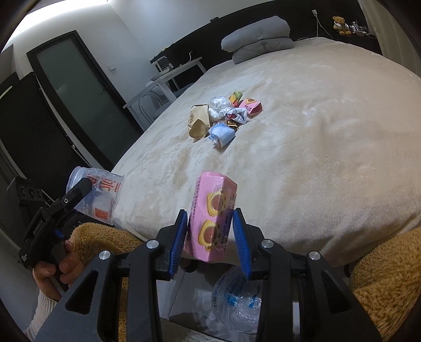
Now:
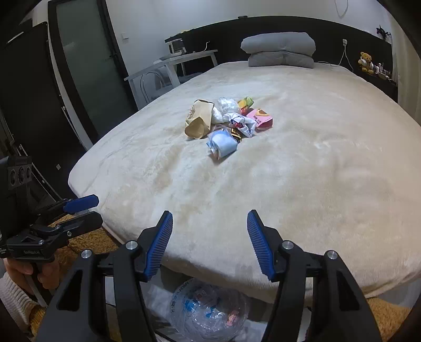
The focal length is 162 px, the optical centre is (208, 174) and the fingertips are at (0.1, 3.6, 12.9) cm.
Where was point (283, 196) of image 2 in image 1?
[281, 160]
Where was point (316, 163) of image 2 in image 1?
[304, 126]
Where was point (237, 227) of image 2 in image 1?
[248, 197]
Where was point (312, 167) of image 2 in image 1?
[301, 130]
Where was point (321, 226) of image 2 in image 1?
[321, 175]
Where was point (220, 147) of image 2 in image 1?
[220, 137]
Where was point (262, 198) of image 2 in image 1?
[264, 167]
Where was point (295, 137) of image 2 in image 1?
[284, 112]
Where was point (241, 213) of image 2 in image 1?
[249, 184]
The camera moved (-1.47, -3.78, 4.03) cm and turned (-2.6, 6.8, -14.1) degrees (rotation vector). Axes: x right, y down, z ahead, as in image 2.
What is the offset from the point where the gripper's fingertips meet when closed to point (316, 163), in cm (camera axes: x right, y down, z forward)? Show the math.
Same point in image 1: (304, 126)
Lens distortion: large, but it mostly cancels out here
Without the rotation = (304, 126) rotated by (2.6, -6.8, 14.1) degrees = (290, 143)
Disparity in x = 290 − 316 = -26 px
Pixels from centre = 290 − 208 = 82 px
Depth = (focal length × move right − pixels from centre × move ahead) ÷ disparity = (162 × (-1.47) − 82 × 4.03) ÷ (-26) = (-238.14 − 330.46) ÷ (-26) = -568.6 ÷ (-26) = 21.9 cm
Right of the camera ≈ 17.5 cm
Down from the camera ≈ -1.7 cm
Offset = (right, down, depth) − fingertips = (17.5, -1.7, 21.9) − (0.1, 3.6, 12.9) = (17.4, -5.3, 9.0) cm
Would the fingertips close on that exact spot? no
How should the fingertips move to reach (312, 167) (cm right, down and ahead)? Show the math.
Same point in image 1: (301, 130)
Lens distortion: large, but it mostly cancels out here
Without the rotation = (301, 130) rotated by (2.6, -6.8, 14.1) degrees = (286, 146)
Disparity in x = 286 − 312 = -26 px
Pixels from centre = 286 − 208 = 78 px
Depth = (focal length × move right − pixels from centre × move ahead) ÷ disparity = (162 × (-1.47) − 78 × 4.03) ÷ (-26) = (-238.14 − 314.34) ÷ (-26) = -552.48 ÷ (-26) = 21.2 cm
Right of the camera ≈ 16.1 cm
Down from the camera ≈ -1.0 cm
Offset = (right, down, depth) − fingertips = (16.1, -1.0, 21.2) − (0.1, 3.6, 12.9) = (16.0, -4.6, 8.3) cm
Would the fingertips close on that exact spot? no
